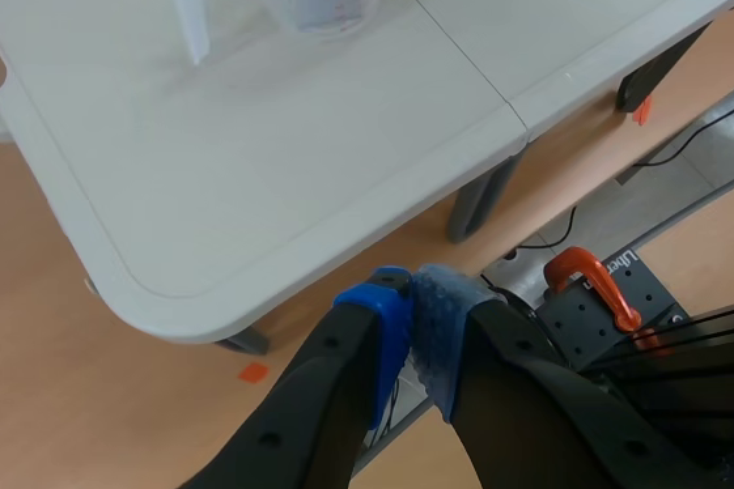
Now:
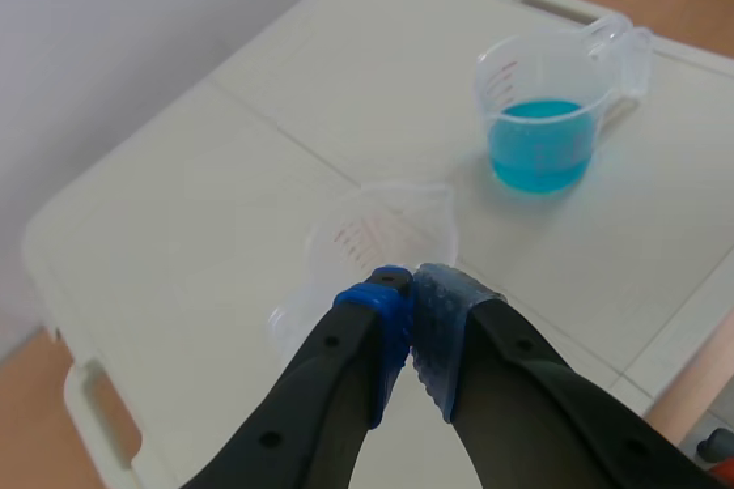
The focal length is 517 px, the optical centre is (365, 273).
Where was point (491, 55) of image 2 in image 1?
out of view
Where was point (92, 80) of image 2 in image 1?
out of view
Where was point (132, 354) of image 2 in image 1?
out of view
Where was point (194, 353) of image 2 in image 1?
[78, 1]
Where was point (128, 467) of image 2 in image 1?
out of view
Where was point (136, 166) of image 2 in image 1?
out of view
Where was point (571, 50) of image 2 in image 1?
out of view
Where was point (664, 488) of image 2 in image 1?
on the gripper
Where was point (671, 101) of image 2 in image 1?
out of view
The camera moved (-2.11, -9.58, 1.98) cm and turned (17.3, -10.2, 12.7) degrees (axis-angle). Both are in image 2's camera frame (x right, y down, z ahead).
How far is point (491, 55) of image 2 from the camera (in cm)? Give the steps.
Same point in image 1: out of view, so can't triangulate
Depth by eye ≈ 37.0 cm
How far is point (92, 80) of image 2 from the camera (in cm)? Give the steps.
Same point in image 1: out of view, so can't triangulate
Depth by eye ≈ 65.2 cm
